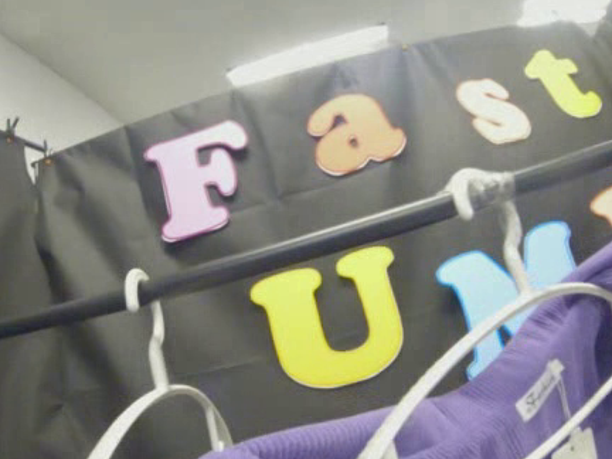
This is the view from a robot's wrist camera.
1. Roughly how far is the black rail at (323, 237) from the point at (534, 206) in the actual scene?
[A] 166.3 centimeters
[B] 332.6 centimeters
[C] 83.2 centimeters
[C]
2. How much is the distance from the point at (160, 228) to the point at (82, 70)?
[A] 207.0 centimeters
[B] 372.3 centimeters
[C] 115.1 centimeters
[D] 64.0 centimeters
[A]
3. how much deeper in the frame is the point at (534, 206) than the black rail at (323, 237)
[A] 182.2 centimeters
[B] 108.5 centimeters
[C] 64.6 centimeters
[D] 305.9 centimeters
[C]
